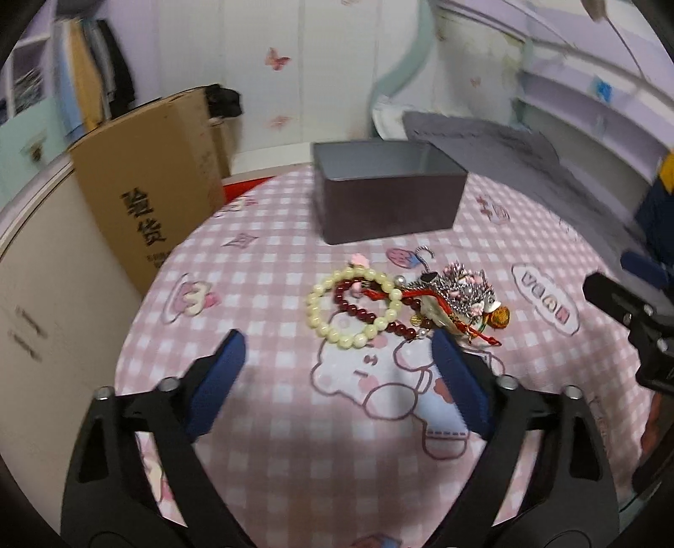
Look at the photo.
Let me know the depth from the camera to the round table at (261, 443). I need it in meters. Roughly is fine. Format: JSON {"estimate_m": 0.12}
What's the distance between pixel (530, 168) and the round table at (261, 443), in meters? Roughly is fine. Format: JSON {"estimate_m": 1.36}
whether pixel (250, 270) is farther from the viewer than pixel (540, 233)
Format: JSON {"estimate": false}
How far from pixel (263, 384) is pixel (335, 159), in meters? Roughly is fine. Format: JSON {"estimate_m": 0.24}
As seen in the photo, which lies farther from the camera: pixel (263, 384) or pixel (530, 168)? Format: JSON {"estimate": "pixel (530, 168)"}
